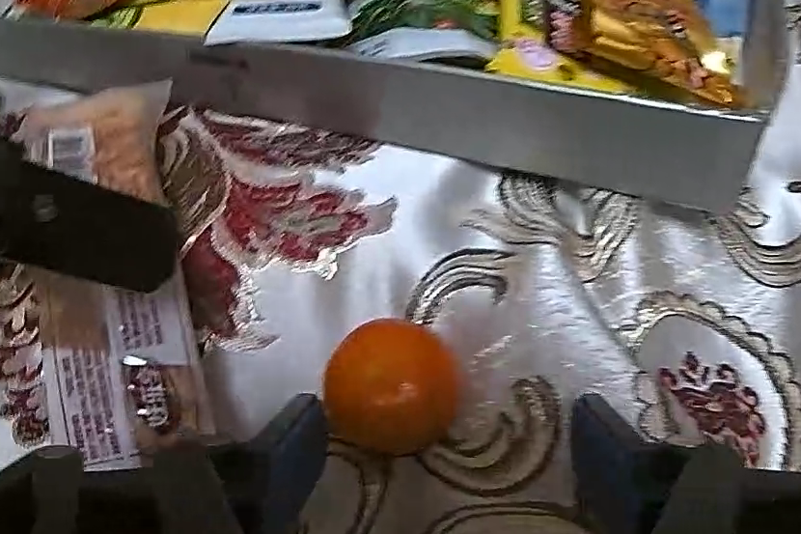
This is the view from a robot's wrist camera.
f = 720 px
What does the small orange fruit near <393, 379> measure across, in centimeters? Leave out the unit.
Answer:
3.3
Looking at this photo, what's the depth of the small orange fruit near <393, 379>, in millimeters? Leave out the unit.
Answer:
168
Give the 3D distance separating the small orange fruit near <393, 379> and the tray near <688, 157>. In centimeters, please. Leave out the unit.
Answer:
10.0
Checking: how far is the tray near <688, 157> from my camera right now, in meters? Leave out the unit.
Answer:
0.191
